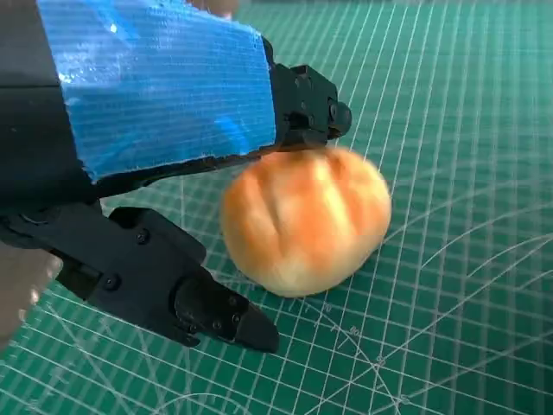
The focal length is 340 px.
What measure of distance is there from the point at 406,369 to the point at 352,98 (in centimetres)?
16.6

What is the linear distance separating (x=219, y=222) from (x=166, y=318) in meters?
0.109

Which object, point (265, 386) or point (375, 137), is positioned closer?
point (265, 386)

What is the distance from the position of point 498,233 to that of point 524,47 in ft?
0.488

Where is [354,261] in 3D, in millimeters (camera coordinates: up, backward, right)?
(-22, -142, 33)

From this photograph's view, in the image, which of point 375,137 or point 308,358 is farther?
point 375,137

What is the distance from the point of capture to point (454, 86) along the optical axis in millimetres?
218

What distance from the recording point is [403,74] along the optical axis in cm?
23.2

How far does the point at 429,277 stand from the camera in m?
0.156

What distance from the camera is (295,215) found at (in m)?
0.135

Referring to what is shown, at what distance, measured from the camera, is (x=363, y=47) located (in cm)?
25.7

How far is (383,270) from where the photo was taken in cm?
16.2

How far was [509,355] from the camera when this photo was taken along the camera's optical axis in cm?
13.4

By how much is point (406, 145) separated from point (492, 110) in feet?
0.190

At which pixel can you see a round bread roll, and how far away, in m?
(302, 220), 0.135 m

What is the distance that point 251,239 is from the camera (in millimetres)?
137

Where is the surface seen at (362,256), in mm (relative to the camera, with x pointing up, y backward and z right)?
(-20, -145, 37)

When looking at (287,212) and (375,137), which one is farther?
(375,137)
